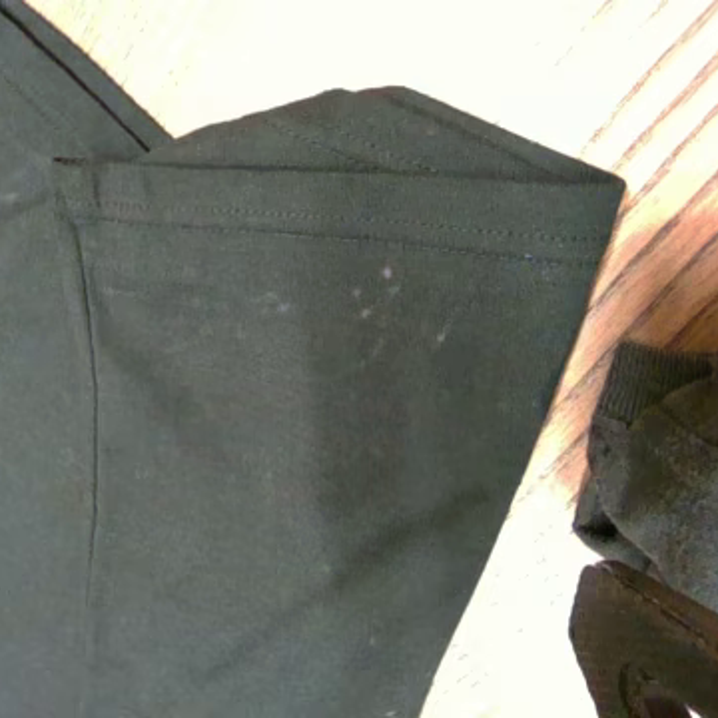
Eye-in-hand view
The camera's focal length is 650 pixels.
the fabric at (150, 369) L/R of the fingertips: left
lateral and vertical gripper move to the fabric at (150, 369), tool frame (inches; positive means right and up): -1.7, -1.1
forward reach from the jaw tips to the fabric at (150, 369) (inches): 5.3
